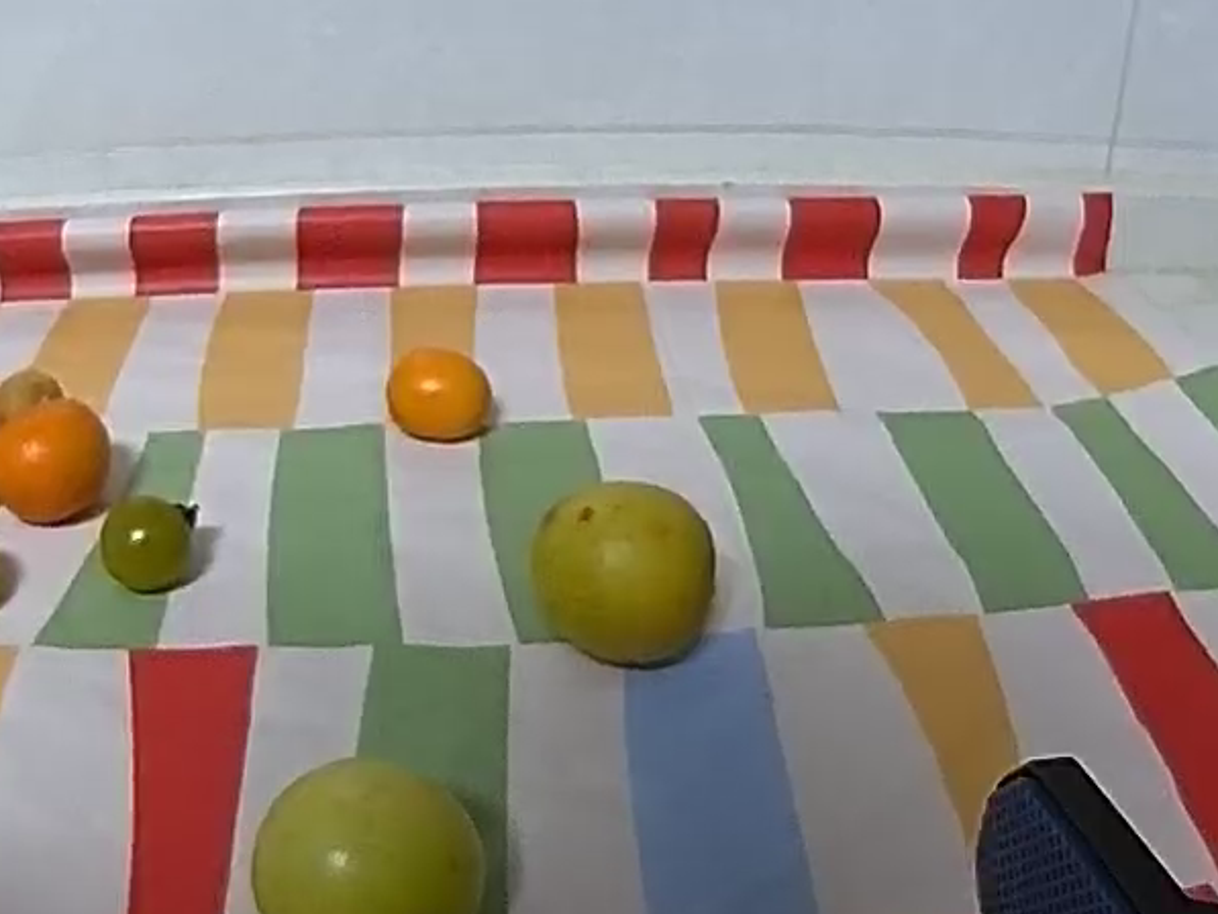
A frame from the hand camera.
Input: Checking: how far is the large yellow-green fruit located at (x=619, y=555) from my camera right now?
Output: Maybe 31.8cm.
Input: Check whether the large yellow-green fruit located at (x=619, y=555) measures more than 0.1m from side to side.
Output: no
